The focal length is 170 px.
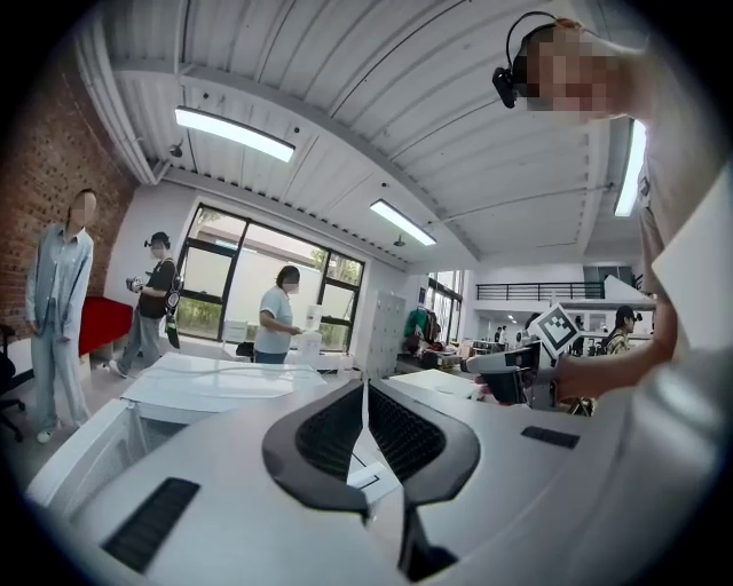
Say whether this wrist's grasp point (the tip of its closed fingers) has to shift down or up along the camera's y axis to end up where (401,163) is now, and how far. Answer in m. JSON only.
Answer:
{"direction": "up", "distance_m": 1.487}

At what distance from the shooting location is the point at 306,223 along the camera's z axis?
297.8 cm

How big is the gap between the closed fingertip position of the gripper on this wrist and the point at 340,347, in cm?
410.3

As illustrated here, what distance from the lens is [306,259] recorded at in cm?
340.6

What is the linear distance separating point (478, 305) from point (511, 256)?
3.60 m

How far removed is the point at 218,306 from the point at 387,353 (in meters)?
3.52

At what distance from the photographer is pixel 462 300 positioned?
222.97 inches

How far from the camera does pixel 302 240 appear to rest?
131.40 inches

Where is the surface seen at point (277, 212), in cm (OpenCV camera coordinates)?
(-155.5, -144.2, 267.1)

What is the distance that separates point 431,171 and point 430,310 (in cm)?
381.9

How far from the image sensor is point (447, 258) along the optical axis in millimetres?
3711

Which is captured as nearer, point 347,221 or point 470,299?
point 347,221

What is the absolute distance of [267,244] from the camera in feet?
9.65

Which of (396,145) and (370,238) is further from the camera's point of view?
(370,238)

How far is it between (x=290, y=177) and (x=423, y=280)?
4.37 meters

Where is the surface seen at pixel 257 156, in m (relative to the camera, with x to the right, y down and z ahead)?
(-1.385, -1.754, 1.625)

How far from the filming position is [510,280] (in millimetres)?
5389

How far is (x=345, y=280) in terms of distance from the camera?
395.7 centimetres

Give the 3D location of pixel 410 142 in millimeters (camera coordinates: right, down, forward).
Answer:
(421, -1466, 1324)

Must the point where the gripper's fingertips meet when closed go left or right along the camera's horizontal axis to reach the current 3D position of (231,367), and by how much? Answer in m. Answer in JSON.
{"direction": "left", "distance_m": 0.372}

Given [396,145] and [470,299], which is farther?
[470,299]

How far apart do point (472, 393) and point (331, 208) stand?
315.4cm

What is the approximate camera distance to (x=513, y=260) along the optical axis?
103.93 inches

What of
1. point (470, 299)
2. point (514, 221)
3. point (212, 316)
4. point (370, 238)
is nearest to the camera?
point (514, 221)

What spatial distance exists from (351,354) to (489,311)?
5443 mm

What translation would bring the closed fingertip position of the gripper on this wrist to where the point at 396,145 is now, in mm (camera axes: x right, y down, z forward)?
(290, -1534, 1288)

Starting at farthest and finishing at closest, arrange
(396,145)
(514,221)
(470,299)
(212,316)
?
(470,299), (212,316), (514,221), (396,145)
